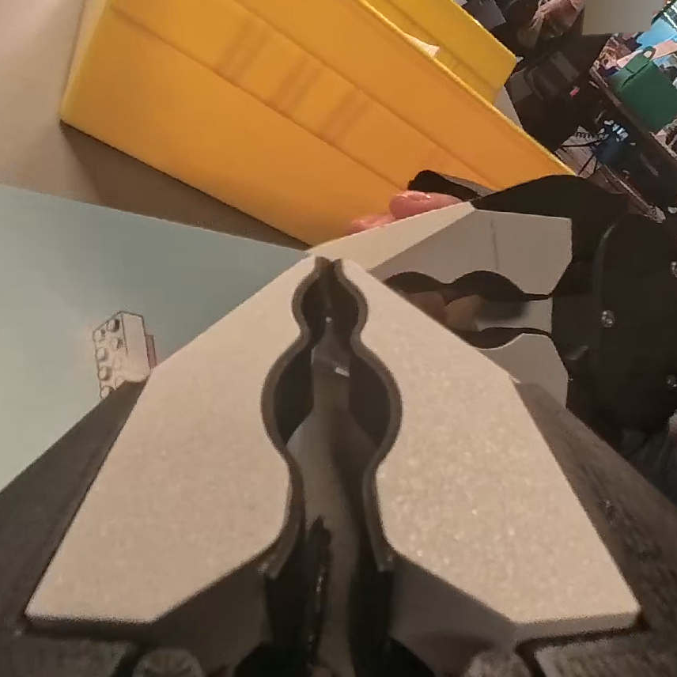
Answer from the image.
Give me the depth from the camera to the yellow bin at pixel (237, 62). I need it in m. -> approximately 0.224 meters
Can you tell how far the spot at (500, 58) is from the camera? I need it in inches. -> approximately 17.6 inches
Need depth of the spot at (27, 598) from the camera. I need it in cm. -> approximately 6.7 centimeters
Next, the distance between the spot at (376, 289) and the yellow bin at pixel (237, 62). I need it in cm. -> approximately 14.4 centimeters
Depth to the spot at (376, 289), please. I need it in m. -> approximately 0.118 meters
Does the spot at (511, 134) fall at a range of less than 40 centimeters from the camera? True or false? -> true
